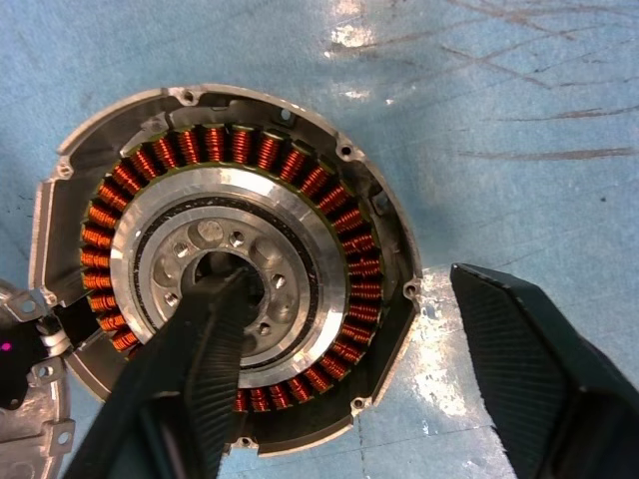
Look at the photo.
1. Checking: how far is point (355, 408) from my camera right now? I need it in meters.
0.100 m.
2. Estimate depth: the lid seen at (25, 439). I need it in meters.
0.099 m.
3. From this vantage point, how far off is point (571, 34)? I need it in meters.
0.100 m.
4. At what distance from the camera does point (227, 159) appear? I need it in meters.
0.094 m.
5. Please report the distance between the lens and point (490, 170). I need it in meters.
0.112 m.
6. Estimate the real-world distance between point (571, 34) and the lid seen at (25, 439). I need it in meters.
0.173 m.
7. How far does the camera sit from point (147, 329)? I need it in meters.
0.108 m.
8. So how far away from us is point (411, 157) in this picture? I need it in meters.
0.114 m.
